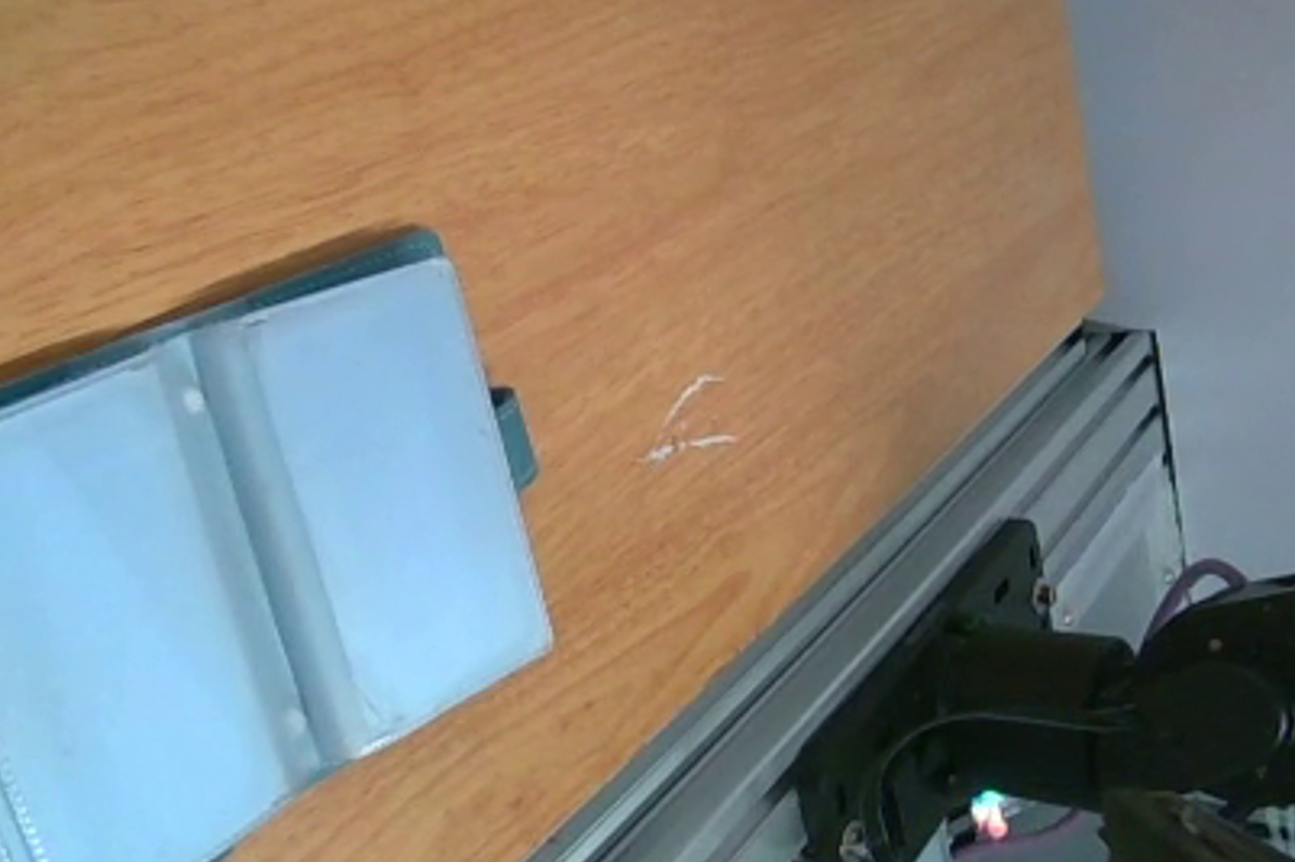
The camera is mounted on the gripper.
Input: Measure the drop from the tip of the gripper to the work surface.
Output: I'd estimate 15.1 cm.
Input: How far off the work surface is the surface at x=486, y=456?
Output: It's 1.8 cm up.
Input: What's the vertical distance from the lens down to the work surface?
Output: It's 21.8 cm up.
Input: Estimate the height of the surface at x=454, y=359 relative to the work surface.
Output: It's 1.6 cm up.
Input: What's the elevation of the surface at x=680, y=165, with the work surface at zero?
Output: Its height is 0.0 cm.
